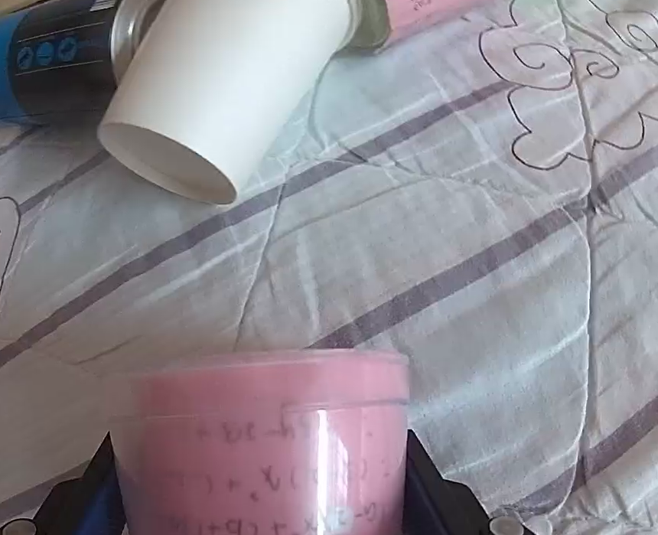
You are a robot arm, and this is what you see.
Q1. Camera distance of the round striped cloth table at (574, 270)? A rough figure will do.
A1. 137 mm

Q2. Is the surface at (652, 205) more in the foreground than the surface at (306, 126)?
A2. yes

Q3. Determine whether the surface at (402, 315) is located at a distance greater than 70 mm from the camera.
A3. yes

